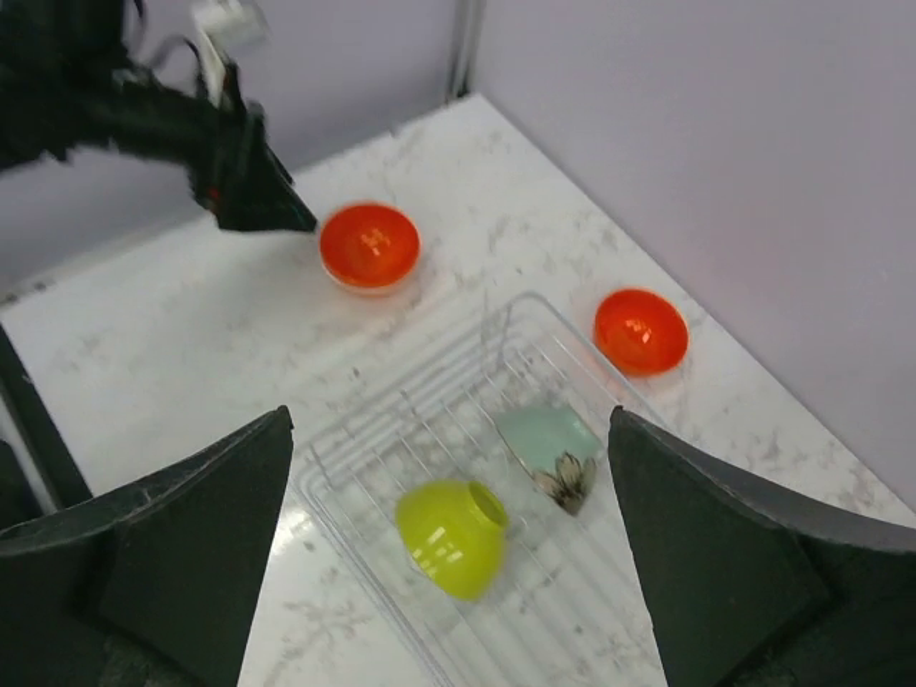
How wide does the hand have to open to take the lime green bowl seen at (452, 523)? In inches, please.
3.9 in
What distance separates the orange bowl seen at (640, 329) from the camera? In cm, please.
67.4 cm
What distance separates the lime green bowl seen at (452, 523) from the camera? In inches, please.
18.0 in
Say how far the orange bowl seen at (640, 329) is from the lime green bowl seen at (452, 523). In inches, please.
13.9 in
